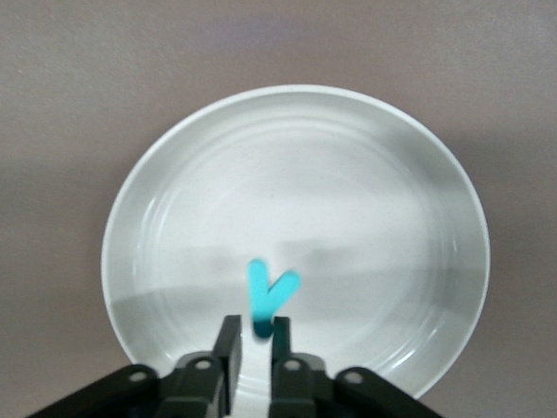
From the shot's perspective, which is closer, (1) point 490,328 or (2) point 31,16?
(2) point 31,16

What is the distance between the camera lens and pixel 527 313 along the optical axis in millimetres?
221

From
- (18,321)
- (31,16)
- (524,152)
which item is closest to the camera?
(31,16)

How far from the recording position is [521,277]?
0.215m

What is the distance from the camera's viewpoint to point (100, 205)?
200mm

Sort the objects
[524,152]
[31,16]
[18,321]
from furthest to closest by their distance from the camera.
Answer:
[18,321] → [524,152] → [31,16]

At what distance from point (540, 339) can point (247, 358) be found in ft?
0.601

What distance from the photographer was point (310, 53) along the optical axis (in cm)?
18.1

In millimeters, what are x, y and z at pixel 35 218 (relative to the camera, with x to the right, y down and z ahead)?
(-134, 5, 201)

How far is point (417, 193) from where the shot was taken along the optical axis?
0.623ft

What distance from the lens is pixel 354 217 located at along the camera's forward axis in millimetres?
199

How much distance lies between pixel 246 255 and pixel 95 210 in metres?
0.086

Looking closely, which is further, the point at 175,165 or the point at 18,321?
the point at 18,321

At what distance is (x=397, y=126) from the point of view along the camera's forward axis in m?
0.171

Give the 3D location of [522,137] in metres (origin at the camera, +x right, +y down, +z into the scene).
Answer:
(0.132, -0.039, 0.194)

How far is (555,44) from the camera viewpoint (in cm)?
18.2

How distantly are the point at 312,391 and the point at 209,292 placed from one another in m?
0.112

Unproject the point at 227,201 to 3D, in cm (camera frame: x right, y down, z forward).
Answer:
(-2.7, -0.4, 19.5)

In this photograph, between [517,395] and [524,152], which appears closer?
[524,152]

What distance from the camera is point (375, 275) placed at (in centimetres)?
20.8

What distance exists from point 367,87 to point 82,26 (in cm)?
14.3

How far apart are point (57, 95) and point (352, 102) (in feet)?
0.482

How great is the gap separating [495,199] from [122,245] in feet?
0.664
